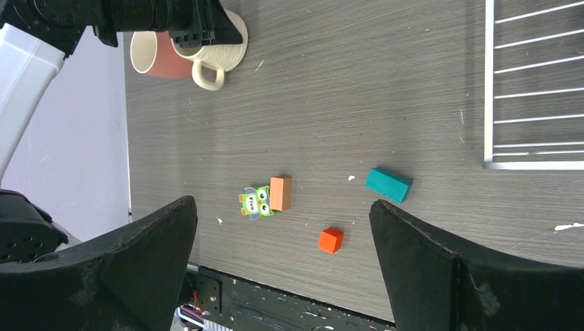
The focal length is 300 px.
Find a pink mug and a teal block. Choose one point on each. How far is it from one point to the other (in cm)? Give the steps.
Pink mug: at (165, 65), depth: about 50.8 cm
Teal block: at (388, 185), depth: about 36.4 cm
Gap across the image: about 38.6 cm
Depth gap = 50.8 - 36.4 = 14.4 cm
Total distance = sqrt(gap across the image^2 + depth gap^2) = sqrt(38.6^2 + 14.4^2) = 41.2 cm
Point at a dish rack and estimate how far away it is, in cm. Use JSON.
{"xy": [530, 90], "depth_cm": 30.1}
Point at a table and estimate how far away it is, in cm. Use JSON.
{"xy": [359, 83], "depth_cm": 40.1}
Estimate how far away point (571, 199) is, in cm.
28.9
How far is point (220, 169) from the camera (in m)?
0.561
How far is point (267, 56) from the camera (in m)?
0.483
